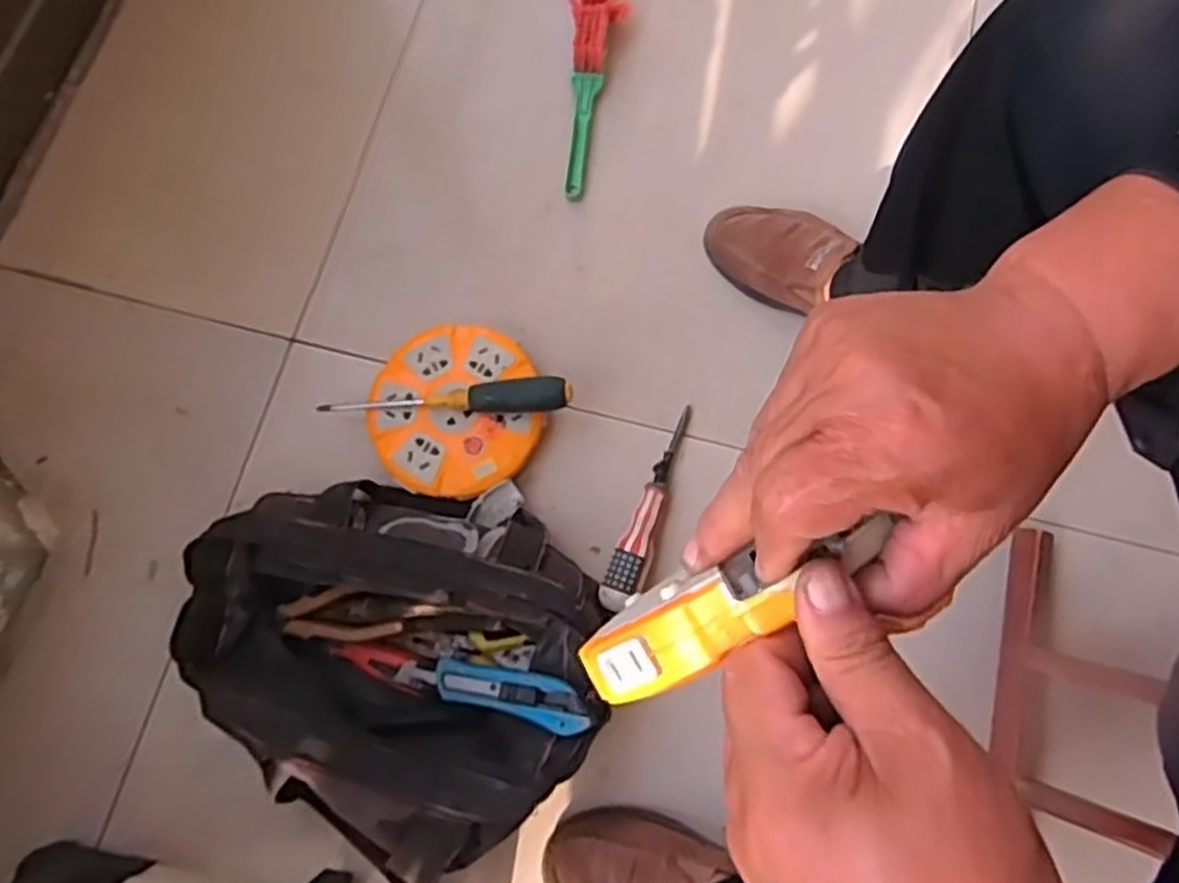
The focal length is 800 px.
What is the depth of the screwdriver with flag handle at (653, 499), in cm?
70.3
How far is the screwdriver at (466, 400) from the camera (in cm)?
70.4
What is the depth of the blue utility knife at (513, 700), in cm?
61.2
